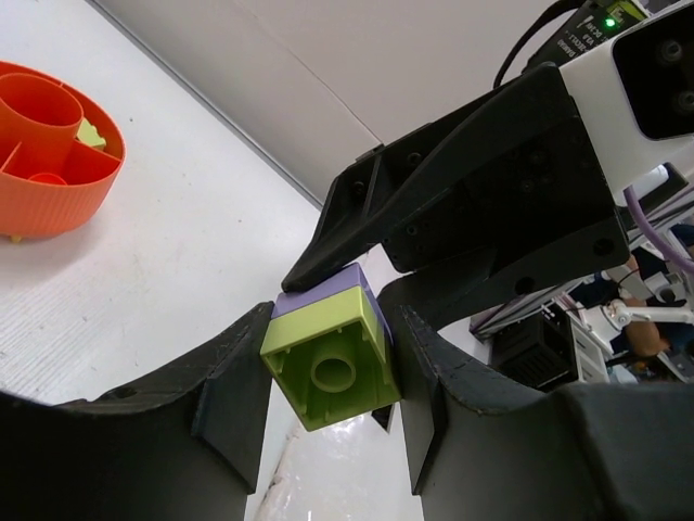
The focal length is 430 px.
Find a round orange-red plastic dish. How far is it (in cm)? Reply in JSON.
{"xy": [66, 189], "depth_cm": 35.5}
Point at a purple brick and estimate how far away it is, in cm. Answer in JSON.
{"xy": [350, 277], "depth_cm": 13.8}
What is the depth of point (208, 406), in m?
0.076
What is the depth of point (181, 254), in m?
0.514
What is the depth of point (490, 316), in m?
0.864
